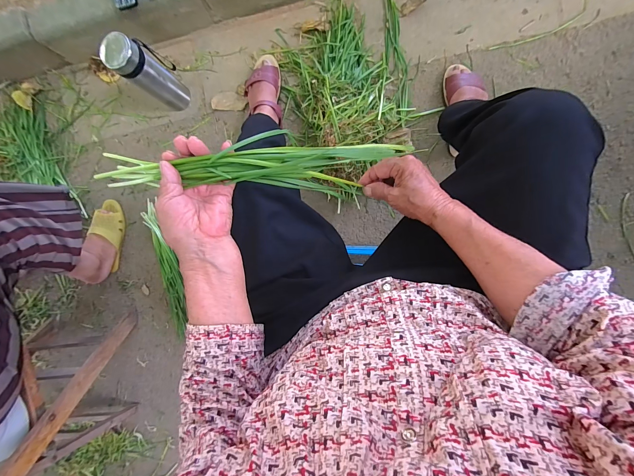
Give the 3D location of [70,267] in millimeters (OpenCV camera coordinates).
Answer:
(-692, 84, 769)

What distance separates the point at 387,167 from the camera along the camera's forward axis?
37.0 centimetres

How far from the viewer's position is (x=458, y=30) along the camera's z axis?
74.4 cm

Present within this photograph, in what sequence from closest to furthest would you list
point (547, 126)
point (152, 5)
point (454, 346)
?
point (454, 346)
point (547, 126)
point (152, 5)

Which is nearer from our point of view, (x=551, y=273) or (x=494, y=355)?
(x=494, y=355)

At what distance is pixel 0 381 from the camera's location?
538 millimetres

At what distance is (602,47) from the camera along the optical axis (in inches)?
27.53

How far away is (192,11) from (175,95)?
233 millimetres

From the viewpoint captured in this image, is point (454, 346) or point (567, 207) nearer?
point (454, 346)

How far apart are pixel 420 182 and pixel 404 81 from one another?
1.875 feet

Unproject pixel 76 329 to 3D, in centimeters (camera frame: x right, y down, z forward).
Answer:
(-85.4, 32.6, 97.2)

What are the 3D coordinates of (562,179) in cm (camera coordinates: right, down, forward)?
(27.0, -6.4, 30.2)

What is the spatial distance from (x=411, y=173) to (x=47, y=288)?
4.192 ft

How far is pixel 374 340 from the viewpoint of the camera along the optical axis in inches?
10.42

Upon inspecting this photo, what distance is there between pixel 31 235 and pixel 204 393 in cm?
68.9

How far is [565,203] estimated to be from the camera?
30.5 centimetres

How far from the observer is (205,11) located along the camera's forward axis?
0.787 meters

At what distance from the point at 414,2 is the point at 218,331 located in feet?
3.031

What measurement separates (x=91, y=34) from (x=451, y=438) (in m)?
1.212

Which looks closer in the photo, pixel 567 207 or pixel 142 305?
pixel 567 207

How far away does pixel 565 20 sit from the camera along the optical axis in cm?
70.8

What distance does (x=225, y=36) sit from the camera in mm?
834

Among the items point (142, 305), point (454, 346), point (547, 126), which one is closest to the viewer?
point (454, 346)
